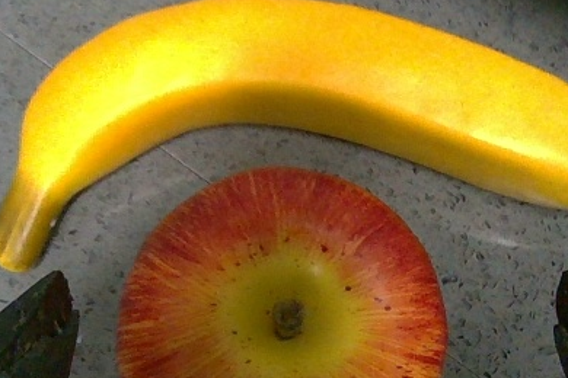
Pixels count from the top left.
Relative to where the gripper currently aims, the apple at <283, 332> lies 0 cm left and 1 cm down.
